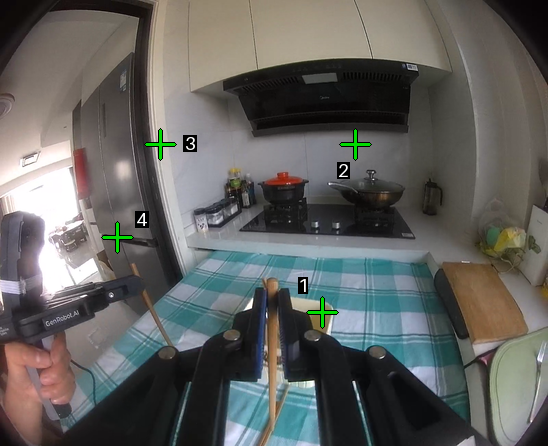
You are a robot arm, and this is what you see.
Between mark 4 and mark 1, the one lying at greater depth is mark 4.
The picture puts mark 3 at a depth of 72.6 centimetres.
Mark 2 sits 103.1 centimetres from the camera.
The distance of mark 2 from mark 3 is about 99.1 centimetres.
